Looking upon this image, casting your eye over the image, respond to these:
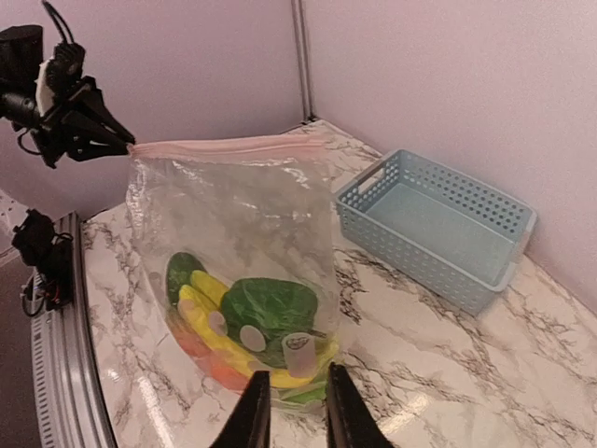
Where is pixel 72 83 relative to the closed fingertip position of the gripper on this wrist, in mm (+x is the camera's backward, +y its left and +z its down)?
(-159, 222, -191)

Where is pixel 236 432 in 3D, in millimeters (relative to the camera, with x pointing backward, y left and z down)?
(-62, 12, 48)

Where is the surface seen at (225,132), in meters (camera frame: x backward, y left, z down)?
(-0.842, 0.178, -0.243)

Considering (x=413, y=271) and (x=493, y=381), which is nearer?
(x=493, y=381)

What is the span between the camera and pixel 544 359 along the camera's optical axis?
33.1 centimetres

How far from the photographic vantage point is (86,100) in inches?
11.13

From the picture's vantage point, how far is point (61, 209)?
0.69m

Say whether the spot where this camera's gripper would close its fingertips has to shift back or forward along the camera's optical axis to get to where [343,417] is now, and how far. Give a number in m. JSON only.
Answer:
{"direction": "back", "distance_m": 0.025}

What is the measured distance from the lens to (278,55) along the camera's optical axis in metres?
0.81

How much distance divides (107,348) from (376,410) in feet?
1.35

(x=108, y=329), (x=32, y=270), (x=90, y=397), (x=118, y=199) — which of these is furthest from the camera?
(x=118, y=199)

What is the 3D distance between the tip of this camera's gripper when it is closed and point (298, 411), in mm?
312

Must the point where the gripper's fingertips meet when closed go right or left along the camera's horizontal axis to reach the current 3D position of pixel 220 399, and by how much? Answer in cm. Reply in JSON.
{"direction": "left", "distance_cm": 9.3}

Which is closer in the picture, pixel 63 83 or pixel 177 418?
pixel 63 83

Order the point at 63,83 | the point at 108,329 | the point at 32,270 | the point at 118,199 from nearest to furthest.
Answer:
the point at 63,83 < the point at 108,329 < the point at 32,270 < the point at 118,199

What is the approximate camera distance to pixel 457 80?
1.551 feet

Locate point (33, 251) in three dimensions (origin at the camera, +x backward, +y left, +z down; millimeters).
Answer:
(-464, 480, 56)

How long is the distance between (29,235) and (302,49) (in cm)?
80.6

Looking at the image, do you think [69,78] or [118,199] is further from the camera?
[118,199]

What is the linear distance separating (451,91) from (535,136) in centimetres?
17.7

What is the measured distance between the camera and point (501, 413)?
0.30m

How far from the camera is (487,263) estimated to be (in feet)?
1.52

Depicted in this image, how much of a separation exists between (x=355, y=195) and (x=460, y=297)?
0.24 meters

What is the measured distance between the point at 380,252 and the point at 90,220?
0.66 meters

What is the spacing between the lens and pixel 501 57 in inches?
14.88

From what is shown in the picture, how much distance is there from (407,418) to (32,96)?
59.0 centimetres

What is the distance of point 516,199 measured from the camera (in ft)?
1.48
